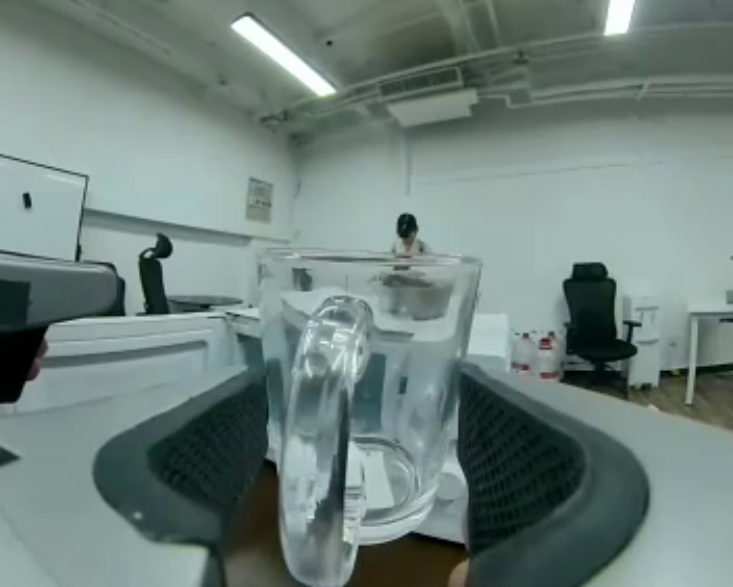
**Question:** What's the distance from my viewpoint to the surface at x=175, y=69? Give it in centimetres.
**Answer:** ~252.4 centimetres

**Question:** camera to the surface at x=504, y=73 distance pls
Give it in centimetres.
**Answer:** ~243.4 centimetres

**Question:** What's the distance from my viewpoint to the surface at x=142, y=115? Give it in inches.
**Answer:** ~94.2 inches

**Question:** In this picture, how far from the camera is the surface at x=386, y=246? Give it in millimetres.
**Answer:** ~3804 millimetres

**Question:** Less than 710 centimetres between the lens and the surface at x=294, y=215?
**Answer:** yep

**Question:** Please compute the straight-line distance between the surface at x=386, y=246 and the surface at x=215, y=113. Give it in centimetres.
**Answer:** ~264.2 centimetres

